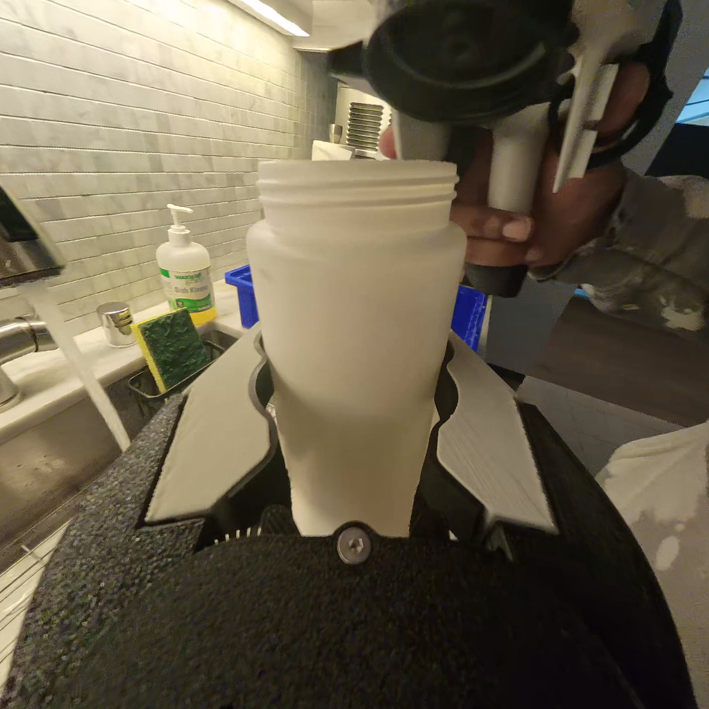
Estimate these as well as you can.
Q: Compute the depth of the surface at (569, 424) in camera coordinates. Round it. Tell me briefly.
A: From the lens, the surface at (569, 424) is about 177 cm away.
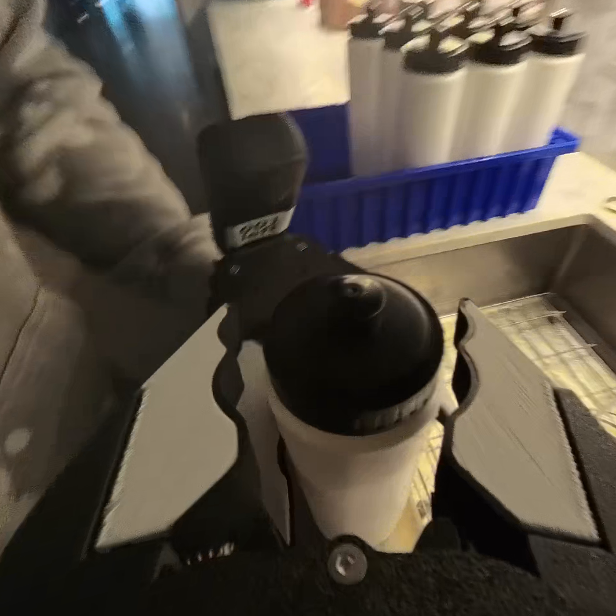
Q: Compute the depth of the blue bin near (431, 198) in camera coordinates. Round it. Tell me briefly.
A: From the lens, the blue bin near (431, 198) is about 46 cm away.
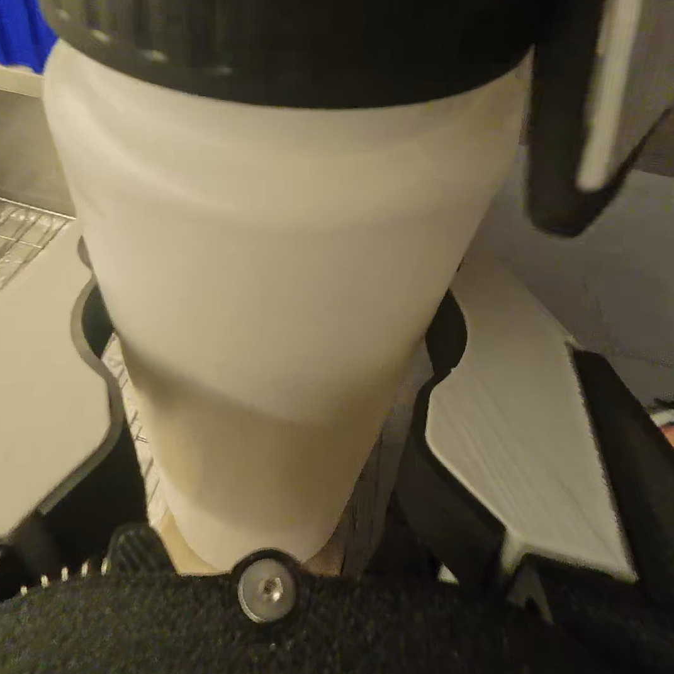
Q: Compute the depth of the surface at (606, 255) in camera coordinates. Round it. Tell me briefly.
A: From the lens, the surface at (606, 255) is about 180 cm away.
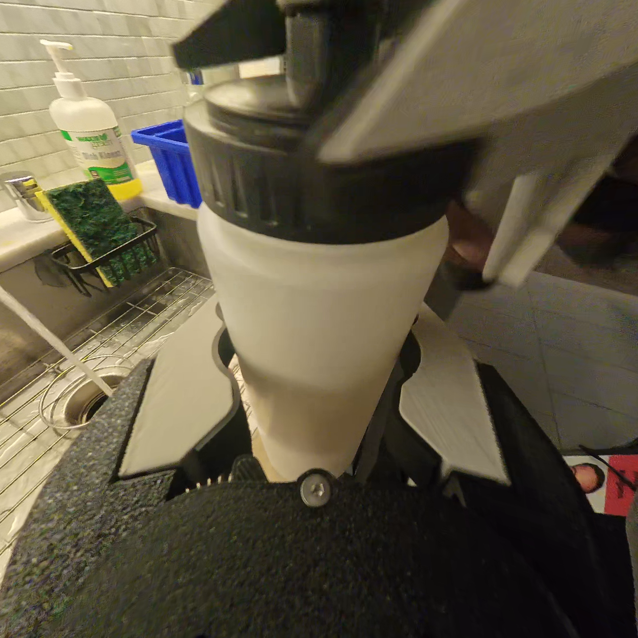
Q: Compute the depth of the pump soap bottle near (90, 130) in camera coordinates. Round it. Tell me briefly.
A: From the lens, the pump soap bottle near (90, 130) is about 40 cm away.
